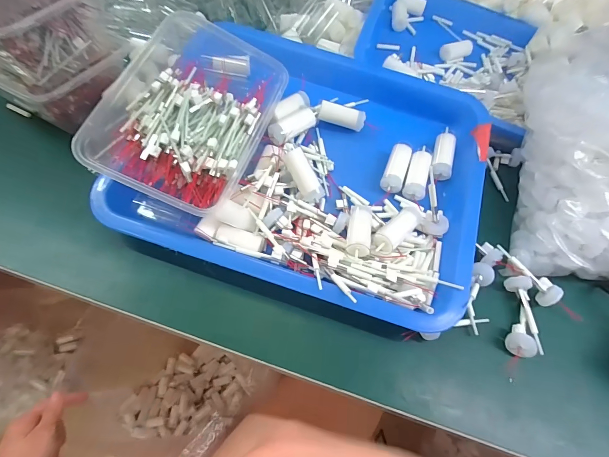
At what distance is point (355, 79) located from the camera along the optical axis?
37.4cm

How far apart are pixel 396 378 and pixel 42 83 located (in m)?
0.428

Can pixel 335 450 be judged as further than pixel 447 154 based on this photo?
No

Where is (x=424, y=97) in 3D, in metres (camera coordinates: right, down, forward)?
(0.134, -0.145, 0.364)

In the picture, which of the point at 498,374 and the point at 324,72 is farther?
the point at 324,72

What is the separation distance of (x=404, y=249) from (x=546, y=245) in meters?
0.127

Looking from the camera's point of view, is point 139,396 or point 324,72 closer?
point 324,72

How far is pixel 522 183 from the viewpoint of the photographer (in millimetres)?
331

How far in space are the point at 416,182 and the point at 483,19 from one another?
329mm

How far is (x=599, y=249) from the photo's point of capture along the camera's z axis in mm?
276

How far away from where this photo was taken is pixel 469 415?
0.837ft

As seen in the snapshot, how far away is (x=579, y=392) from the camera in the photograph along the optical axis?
25.5 cm

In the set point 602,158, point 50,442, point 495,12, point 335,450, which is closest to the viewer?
point 335,450

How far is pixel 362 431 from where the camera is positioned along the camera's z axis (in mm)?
398

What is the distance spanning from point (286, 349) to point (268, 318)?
0.033m

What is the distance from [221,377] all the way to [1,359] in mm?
550

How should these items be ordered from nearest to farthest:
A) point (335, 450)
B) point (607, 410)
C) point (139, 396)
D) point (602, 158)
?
point (335, 450) → point (607, 410) → point (602, 158) → point (139, 396)

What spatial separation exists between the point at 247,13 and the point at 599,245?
1.683 ft

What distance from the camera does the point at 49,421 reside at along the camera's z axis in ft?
1.213

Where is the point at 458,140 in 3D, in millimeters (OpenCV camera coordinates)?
(163, -93, 346)

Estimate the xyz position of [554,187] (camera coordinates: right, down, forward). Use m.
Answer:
(0.235, -0.038, 0.307)

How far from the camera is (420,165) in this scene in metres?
0.330

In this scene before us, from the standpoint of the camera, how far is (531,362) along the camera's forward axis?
0.850 feet
